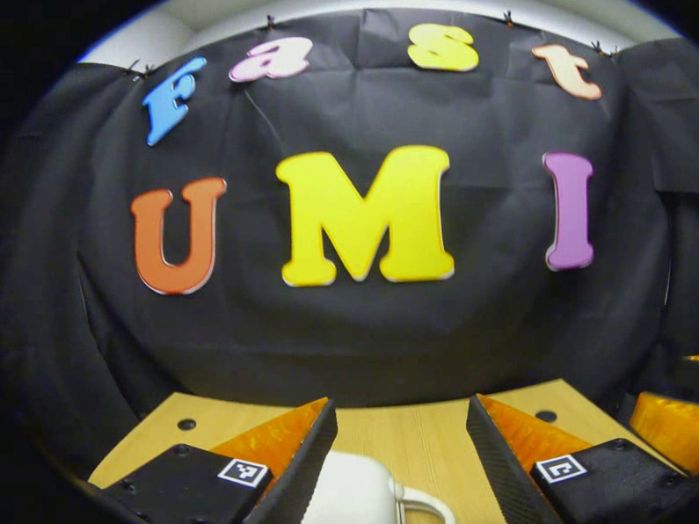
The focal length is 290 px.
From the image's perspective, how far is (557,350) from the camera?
1.708ft

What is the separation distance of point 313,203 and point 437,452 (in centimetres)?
59.2

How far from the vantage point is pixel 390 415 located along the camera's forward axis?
0.533 metres

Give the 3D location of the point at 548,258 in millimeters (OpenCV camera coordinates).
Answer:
(420, -18, 494)

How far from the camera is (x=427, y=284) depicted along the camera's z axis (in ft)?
1.726

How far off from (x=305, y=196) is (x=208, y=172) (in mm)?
269

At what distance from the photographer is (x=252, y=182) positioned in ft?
1.841

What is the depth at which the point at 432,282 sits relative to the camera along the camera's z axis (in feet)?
1.724

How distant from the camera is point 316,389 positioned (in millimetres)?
571

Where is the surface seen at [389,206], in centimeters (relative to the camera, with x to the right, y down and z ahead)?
(7.4, -12.2, 52.5)

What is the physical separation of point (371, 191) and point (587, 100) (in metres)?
0.735

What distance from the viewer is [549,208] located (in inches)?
19.22

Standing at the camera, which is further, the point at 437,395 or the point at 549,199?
the point at 437,395

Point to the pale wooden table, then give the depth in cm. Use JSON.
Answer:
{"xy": [408, 437], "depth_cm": 45.0}

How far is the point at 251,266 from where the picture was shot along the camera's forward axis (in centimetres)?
56.6

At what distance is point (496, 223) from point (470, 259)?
102 millimetres
